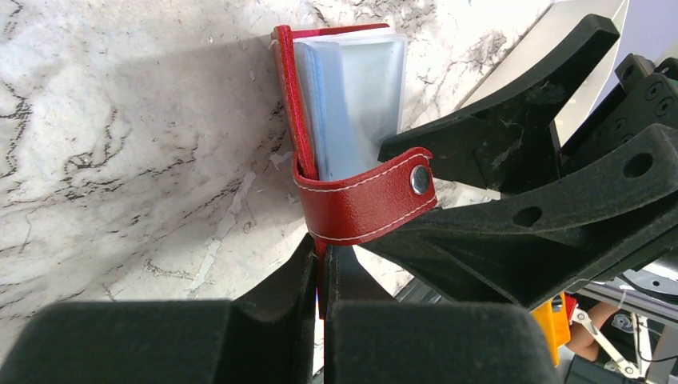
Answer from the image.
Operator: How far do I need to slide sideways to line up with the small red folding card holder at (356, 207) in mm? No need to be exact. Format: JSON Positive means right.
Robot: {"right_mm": 11}
